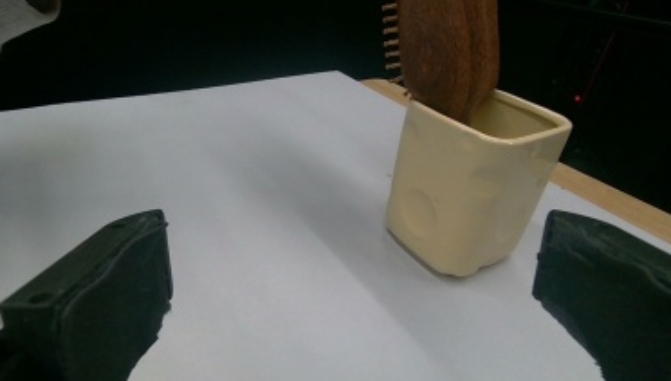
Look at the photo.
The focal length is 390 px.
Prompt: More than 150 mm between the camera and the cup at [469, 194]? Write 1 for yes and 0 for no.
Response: 1

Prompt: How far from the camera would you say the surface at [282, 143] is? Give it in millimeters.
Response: 427

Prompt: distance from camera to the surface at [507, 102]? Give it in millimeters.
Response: 281

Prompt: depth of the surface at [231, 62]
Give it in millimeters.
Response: 775

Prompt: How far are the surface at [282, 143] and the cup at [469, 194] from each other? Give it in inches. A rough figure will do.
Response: 10

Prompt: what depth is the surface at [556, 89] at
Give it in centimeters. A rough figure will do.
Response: 172

